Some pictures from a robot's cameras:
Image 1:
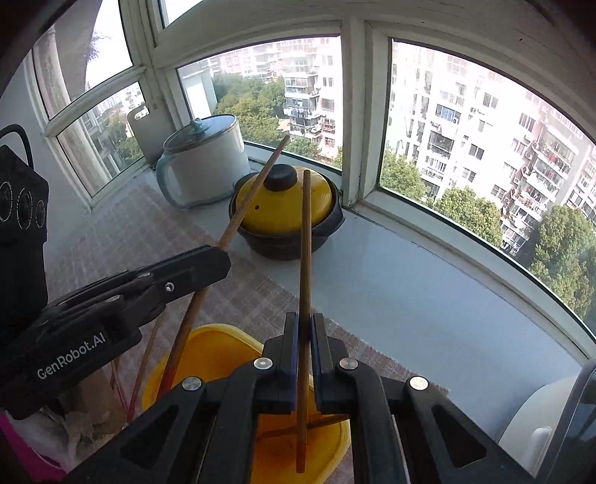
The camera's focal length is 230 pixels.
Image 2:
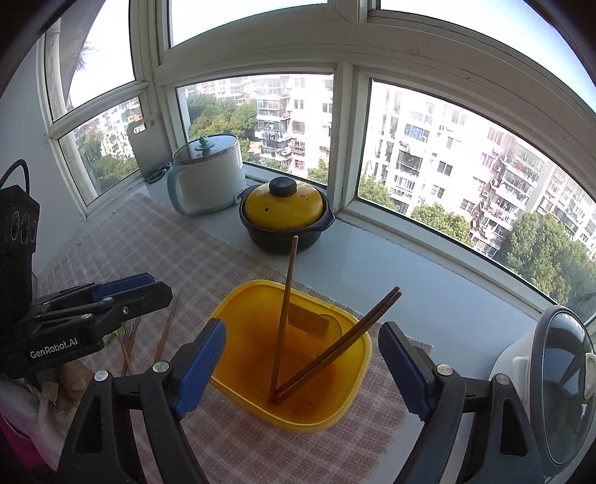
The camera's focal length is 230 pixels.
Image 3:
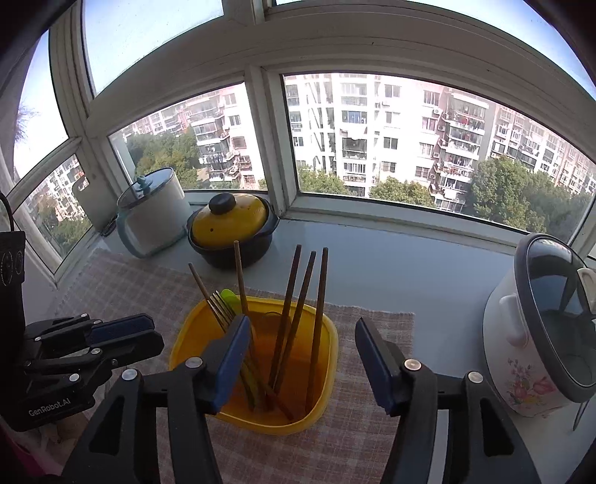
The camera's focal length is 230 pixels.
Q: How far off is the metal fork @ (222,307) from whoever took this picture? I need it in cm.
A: I'd say 20.2 centimeters.
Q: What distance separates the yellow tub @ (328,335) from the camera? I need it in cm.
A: Maybe 18.4 centimeters.
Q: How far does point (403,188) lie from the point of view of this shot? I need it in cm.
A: Point (403,188) sits about 44.0 centimeters away.
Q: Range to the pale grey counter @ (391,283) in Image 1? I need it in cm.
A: About 32.3 centimeters from the camera.
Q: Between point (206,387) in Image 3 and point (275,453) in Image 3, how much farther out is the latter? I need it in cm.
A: My estimate is 14.4 centimeters.
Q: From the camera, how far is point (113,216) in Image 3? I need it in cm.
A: Roughly 67.5 centimeters from the viewpoint.
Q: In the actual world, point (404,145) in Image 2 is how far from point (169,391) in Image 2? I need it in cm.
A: Roughly 47.9 centimeters in a straight line.
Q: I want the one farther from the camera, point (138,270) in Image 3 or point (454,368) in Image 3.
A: Looks like point (138,270) in Image 3.
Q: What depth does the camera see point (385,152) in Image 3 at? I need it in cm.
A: The depth is 39.4 centimeters.
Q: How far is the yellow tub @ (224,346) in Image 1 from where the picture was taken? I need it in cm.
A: I'd say 16.6 centimeters.
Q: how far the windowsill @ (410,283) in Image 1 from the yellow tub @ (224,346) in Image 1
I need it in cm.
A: Straight line: 27.7 centimeters.
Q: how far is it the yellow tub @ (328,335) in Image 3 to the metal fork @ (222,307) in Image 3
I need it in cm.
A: approx 10.0 centimeters
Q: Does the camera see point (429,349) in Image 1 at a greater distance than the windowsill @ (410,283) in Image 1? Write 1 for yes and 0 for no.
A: 0
